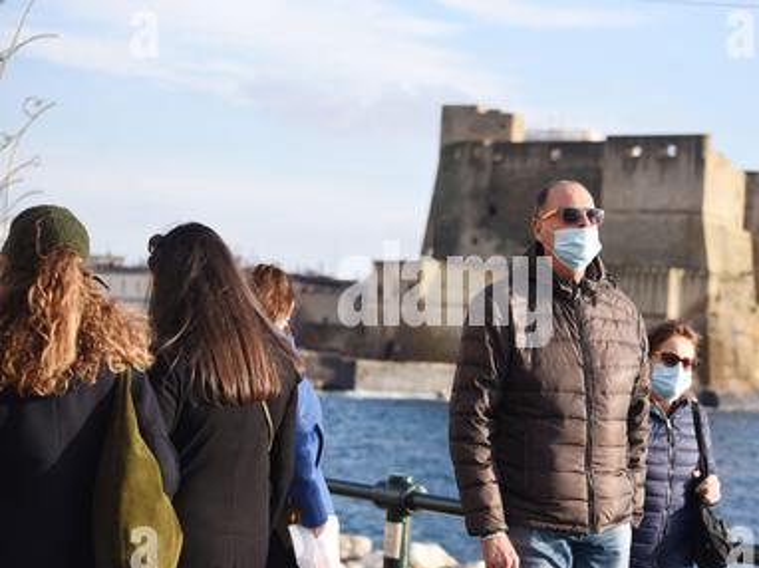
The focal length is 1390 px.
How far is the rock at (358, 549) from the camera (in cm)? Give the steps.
Opposite edges: (340, 547), (373, 547)
Physical size ≈ 32.5 cm
Size in pixels = 373 - 340 = 33 px
Depth = focal length * physical size / size in pixels = 1390 * 32.5 / 33 = 1368.9 cm
